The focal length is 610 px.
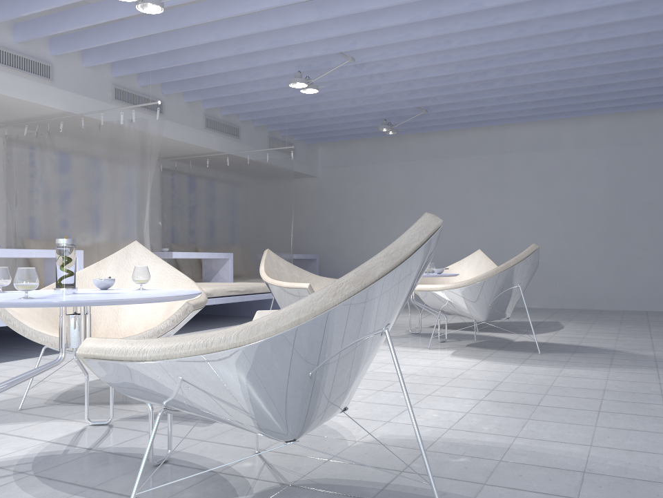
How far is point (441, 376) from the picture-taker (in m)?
3.37

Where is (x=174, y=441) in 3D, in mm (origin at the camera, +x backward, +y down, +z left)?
(-2182, 686, 561)

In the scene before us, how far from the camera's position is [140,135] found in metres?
5.19

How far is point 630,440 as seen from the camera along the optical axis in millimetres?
2153

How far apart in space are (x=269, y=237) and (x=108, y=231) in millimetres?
2233

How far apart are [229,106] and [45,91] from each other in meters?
2.54

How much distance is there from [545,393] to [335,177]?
23.2 feet

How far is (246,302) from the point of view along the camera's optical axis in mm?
7270

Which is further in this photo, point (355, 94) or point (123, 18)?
point (355, 94)

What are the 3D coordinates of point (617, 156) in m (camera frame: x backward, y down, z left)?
(-7.88, -1.20, -3.70)

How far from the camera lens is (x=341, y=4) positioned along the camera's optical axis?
4.51 meters

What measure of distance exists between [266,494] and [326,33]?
4073 mm

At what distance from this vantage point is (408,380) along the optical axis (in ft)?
10.8

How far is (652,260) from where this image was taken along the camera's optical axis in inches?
302

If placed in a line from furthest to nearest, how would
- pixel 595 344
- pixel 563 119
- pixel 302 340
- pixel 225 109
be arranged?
pixel 563 119
pixel 225 109
pixel 595 344
pixel 302 340

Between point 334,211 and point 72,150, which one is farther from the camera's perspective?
point 334,211

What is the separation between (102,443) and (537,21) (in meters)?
4.45

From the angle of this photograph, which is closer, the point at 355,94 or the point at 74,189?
the point at 74,189

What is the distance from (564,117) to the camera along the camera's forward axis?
7.76m

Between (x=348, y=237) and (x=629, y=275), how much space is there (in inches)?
158

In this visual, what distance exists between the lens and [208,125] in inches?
288

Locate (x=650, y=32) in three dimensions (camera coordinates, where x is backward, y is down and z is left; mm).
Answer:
(-4861, -1726, -2540)

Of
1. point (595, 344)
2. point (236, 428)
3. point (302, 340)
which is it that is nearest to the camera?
point (302, 340)
